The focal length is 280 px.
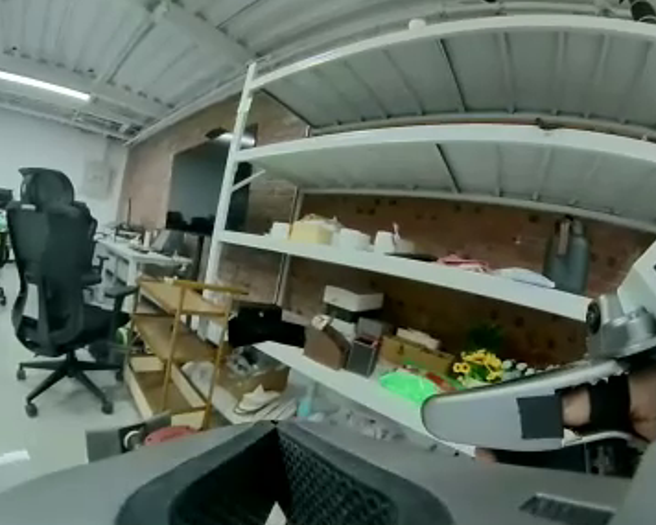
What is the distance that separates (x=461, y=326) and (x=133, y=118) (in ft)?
16.64

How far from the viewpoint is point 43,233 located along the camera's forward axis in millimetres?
795

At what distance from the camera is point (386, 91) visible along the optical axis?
1311 mm

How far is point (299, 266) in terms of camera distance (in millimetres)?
1862

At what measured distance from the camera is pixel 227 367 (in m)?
1.24

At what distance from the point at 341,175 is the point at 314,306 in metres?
0.81

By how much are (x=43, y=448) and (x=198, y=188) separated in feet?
6.37

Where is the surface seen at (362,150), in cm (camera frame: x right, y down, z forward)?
(13.5, -42.3, 103.9)

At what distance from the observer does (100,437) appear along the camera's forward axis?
0.52 metres

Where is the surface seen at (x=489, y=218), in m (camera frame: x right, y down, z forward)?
(0.788, -0.220, 1.316)

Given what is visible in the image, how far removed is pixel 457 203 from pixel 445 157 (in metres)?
0.45

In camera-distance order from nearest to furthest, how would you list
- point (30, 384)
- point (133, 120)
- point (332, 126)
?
point (30, 384)
point (332, 126)
point (133, 120)

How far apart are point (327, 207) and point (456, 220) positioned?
78.0 centimetres

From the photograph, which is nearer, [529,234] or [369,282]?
[529,234]

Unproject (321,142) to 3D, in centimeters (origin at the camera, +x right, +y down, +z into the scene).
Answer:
(-1.5, -46.8, 106.1)

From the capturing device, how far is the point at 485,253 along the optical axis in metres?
1.32

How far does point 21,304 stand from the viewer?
81.3cm

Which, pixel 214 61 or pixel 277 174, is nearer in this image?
pixel 277 174

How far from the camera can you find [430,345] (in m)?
1.24

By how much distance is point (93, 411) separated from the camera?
3.233ft

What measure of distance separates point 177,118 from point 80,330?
3316mm

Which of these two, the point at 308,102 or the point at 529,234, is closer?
the point at 529,234

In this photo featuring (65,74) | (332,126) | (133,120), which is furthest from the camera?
(133,120)
